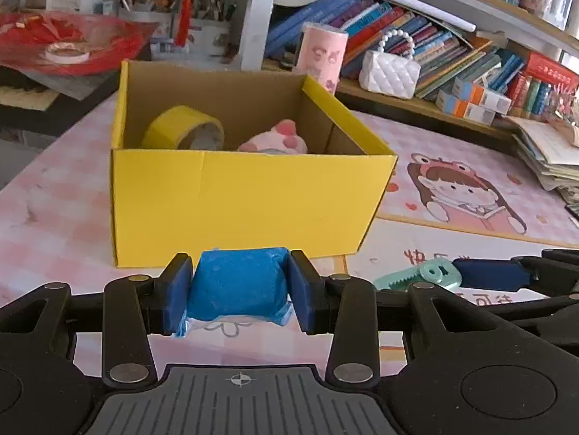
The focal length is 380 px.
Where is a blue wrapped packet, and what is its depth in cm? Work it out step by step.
Location: (236, 284)
Endpoints: (230, 250), (234, 317)
Span in the image = √((234 − 230)² + (317 − 250)²) = 67 px
Physical span ≈ 2.4 cm
Depth = focal length × physical span / span in the image = 380 × 2.4 / 67 = 13.6 cm
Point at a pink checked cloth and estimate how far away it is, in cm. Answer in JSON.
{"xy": [37, 220], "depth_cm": 33.6}
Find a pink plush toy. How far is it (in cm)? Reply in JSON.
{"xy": [276, 140], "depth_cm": 41.0}
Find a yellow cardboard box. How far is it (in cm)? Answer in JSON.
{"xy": [242, 204], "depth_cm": 30.2}
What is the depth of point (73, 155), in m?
0.443
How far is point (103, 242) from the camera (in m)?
0.332
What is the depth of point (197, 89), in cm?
45.8
